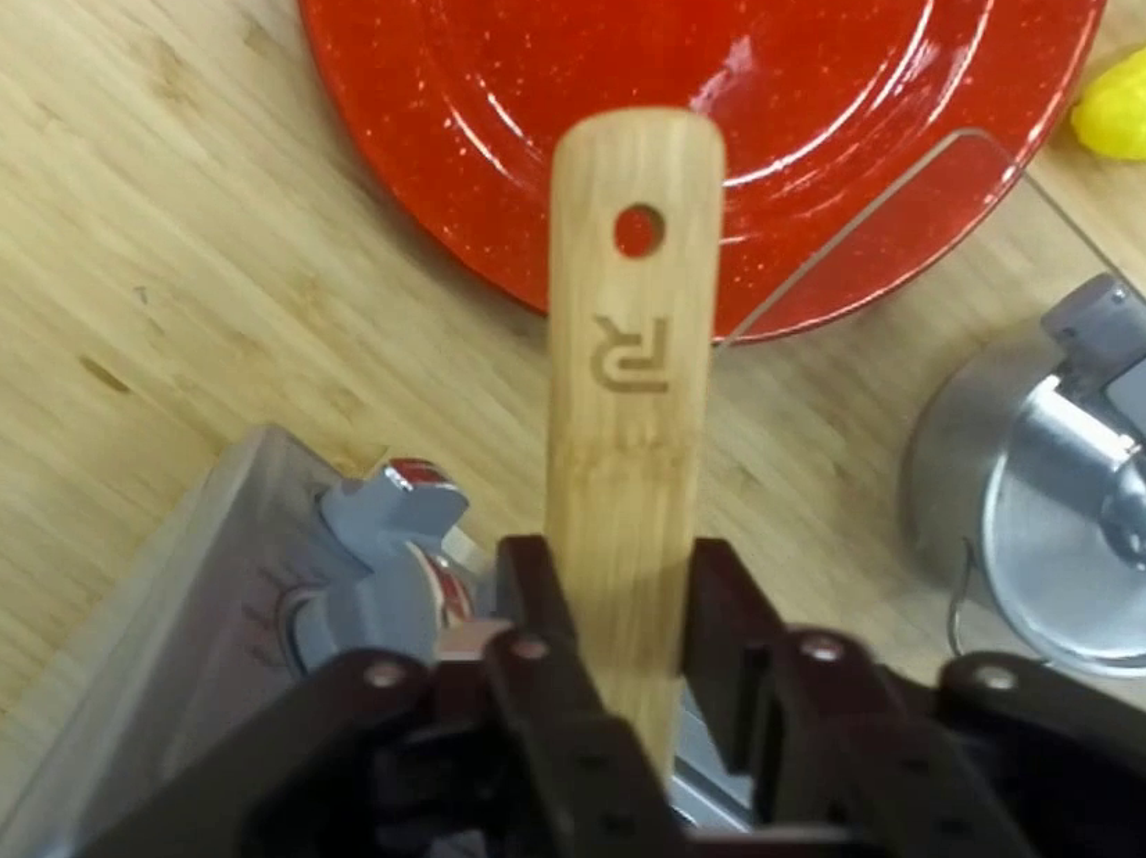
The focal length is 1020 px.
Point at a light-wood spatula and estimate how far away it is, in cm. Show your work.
Pixel: (636, 354)
Edge pixels: (546, 441), (700, 450)
Size in pixels = sqrt((700 - 546)**2 + (450 - 441)**2) = 154 px
True size ~ 2.3 cm
Distance from the camera = focal length * true size / size in pixels = 1020 * 2.3 / 154 = 15.2 cm
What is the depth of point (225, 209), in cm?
33.3
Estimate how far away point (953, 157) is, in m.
0.335
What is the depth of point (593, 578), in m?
0.160
